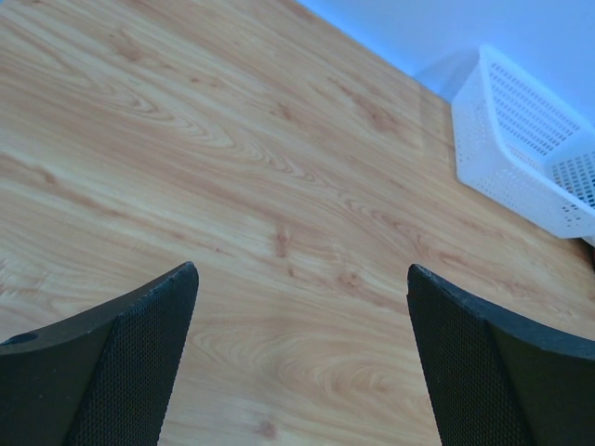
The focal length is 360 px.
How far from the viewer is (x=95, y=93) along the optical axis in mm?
341

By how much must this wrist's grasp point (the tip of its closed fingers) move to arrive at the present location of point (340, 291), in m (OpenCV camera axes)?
(0.040, 0.049, 0.237)

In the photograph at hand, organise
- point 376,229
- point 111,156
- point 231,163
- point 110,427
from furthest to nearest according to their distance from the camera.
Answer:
point 376,229
point 231,163
point 111,156
point 110,427

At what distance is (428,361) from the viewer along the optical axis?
0.406 ft

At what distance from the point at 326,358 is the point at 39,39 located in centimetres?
40.4

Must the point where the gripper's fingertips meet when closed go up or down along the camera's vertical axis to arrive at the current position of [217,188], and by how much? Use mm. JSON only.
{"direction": "up", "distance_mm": 58}

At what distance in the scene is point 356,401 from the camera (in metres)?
0.342

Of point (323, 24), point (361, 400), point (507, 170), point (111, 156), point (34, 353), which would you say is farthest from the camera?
point (323, 24)

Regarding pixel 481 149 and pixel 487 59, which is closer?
pixel 481 149

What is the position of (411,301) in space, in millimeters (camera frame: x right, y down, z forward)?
(42, 30, 142)

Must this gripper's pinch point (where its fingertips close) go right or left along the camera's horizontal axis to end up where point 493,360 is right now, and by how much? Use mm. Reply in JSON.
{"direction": "right", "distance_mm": 44}

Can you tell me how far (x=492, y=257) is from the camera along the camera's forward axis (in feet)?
1.788

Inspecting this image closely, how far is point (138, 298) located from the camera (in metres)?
0.103

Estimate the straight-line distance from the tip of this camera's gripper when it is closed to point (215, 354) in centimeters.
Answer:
18.7

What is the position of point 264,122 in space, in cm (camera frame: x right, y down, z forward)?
(-4.7, -12.4, 43.3)

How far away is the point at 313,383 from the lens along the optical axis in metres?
0.330

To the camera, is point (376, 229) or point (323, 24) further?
point (323, 24)

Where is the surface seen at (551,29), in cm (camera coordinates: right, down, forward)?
(39.7, -31.4, 57.4)

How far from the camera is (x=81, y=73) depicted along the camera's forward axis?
0.342 m

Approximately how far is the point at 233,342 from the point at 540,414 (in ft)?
0.897

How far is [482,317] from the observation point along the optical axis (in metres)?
0.090

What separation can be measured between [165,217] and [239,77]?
215mm

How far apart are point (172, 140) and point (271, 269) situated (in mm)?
163

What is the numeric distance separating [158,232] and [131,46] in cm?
21.6

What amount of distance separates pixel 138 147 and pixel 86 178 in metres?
0.057

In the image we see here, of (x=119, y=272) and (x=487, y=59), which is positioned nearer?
(x=119, y=272)

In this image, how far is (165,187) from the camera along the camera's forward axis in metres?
0.338
